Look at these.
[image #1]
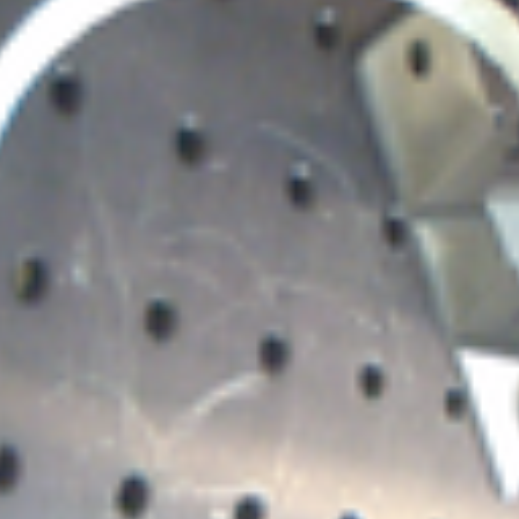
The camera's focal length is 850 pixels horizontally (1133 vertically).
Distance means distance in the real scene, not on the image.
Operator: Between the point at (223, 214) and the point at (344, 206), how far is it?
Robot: 2.8 cm
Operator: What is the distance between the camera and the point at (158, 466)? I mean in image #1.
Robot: 15.6 cm
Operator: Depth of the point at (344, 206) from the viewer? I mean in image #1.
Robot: 17.5 cm
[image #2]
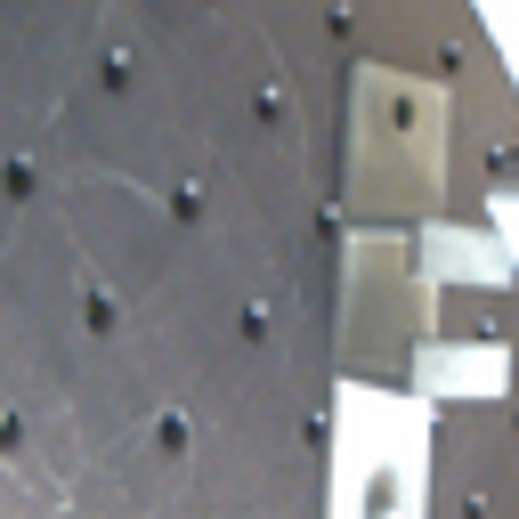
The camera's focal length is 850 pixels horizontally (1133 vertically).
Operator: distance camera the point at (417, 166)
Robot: 20.1 cm
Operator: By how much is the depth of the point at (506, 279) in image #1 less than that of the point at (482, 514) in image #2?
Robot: 3.5 cm
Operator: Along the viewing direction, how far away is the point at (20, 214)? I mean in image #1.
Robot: 14.2 cm
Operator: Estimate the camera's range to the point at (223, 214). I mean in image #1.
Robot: 16.1 cm
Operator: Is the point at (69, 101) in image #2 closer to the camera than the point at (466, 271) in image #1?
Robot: yes
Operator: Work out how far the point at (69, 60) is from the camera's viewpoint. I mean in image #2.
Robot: 16.0 cm
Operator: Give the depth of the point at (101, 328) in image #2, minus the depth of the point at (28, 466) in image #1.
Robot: 2.2 cm
